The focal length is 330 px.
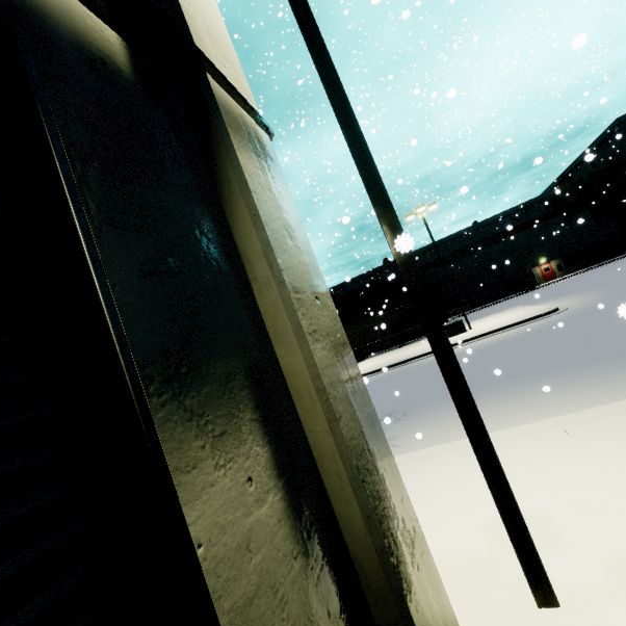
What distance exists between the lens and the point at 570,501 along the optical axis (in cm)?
399

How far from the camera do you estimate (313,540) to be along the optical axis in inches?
66.4

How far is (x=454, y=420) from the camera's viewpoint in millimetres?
8792

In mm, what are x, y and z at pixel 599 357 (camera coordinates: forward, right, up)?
(9372, 8164, -1266)

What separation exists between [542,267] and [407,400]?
41618mm

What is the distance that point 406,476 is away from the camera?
6186mm

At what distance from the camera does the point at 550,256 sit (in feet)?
141

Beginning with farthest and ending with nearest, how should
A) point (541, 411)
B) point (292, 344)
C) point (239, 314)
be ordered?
point (541, 411), point (292, 344), point (239, 314)

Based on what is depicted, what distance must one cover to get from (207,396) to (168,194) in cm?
104

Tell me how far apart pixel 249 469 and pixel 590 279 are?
1528 inches

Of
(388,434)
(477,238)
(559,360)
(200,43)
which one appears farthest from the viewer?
(477,238)

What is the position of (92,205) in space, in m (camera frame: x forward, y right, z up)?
(1.25, -0.82, 0.40)

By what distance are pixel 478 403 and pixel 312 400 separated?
8.97 m

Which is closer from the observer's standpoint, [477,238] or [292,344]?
[292,344]

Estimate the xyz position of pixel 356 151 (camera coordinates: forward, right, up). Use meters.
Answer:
(3.33, 0.43, 1.61)

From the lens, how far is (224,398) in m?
1.49

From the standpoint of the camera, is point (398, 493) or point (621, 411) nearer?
point (398, 493)

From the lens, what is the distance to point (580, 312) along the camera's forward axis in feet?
54.9

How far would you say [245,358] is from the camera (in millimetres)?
1767

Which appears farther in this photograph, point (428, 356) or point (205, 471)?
point (428, 356)

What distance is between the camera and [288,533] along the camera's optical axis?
153 centimetres

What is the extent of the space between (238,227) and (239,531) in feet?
5.42

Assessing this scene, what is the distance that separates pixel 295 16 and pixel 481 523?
6280 millimetres
